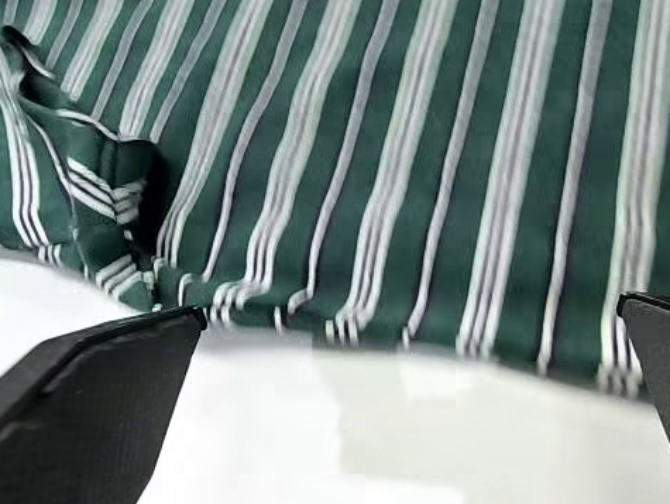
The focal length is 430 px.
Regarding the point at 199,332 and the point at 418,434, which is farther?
the point at 418,434

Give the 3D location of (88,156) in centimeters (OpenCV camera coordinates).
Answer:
(-10.3, -3.9, 19.8)

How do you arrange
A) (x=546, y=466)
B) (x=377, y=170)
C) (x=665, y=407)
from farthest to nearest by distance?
1. (x=377, y=170)
2. (x=546, y=466)
3. (x=665, y=407)

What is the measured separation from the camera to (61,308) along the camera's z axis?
0.672ft

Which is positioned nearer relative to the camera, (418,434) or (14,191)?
(418,434)

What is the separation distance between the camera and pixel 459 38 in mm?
187

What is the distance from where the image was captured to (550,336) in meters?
0.139

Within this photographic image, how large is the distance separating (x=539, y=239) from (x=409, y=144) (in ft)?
0.214

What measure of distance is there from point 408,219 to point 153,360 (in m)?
0.110

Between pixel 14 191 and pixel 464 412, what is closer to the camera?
pixel 464 412

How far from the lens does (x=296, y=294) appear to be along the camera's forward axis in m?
0.172

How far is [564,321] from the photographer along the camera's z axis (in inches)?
5.51

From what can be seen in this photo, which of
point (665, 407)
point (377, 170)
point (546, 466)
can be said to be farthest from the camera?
point (377, 170)

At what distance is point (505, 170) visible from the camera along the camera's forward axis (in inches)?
6.40

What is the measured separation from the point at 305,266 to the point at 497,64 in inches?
4.48

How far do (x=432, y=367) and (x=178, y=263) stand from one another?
117mm

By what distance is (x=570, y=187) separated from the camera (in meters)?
0.153

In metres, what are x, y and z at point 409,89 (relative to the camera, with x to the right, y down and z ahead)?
(0.032, -0.069, 0.187)

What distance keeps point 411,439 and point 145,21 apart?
9.73 inches

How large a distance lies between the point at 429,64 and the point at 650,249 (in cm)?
11.5

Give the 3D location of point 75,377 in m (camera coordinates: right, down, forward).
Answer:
(-0.038, 0.019, 0.066)

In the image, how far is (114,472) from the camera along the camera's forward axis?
72 millimetres

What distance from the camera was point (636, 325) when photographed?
8.8cm
